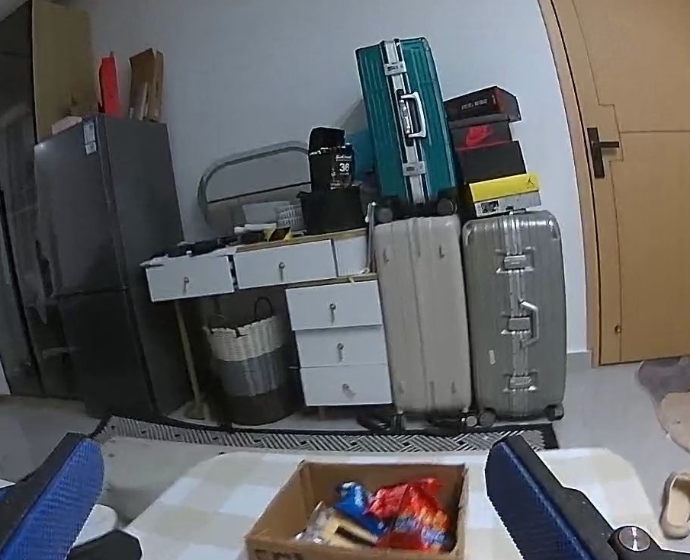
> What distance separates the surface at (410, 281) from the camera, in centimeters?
177.2 centimeters
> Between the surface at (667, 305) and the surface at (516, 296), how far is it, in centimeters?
119.5 centimeters
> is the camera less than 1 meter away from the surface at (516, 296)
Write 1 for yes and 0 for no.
0
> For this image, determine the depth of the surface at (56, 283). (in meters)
2.298 meters
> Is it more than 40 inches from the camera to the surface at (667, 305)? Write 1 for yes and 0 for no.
1
